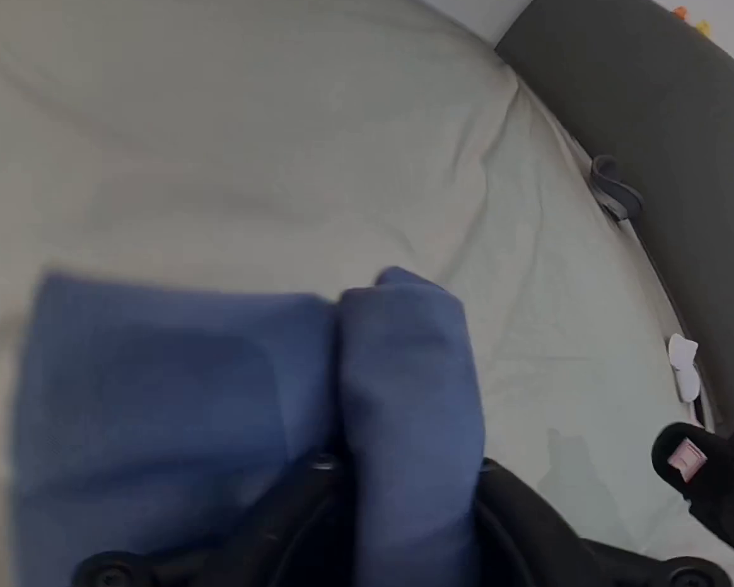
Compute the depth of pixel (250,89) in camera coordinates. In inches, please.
10.1 in

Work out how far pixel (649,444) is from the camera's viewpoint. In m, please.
0.293 m

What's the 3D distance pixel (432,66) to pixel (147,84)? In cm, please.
46.9 cm

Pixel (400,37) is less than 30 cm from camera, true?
nope

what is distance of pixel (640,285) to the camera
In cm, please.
50.6 cm

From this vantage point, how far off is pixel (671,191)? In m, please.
0.576 m

